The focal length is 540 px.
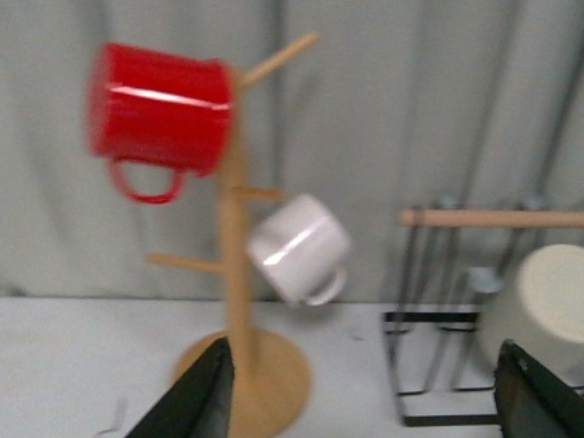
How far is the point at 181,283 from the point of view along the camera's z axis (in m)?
0.544

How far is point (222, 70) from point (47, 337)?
1.198 feet

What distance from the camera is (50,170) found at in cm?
45.6

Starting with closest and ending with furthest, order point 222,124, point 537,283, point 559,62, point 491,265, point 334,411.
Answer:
point 222,124
point 537,283
point 559,62
point 334,411
point 491,265

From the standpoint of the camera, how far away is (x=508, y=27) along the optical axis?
392mm

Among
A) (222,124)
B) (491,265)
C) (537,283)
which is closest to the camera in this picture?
(222,124)

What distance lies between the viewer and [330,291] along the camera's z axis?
1.482 feet

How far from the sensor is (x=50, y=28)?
1.274 ft

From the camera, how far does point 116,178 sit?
0.318m

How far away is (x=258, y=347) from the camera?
0.504m

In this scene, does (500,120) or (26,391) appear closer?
(500,120)

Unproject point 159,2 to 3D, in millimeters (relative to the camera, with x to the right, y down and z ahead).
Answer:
(-91, -149, 370)

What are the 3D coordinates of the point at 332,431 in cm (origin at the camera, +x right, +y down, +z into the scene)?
(3.4, 18.0, 44.5)

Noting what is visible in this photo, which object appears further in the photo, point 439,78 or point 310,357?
point 310,357

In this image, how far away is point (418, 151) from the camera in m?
0.453

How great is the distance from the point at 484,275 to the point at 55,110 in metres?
0.348

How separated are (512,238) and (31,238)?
445 mm

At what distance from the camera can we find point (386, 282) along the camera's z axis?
1.789 ft

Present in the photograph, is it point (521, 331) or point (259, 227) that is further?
point (259, 227)

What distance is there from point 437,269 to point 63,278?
0.374m

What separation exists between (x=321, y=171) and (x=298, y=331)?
0.598 feet

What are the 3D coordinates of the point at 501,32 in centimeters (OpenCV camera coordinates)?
(15.8, -14.0, 39.8)

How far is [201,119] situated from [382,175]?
20.2 cm
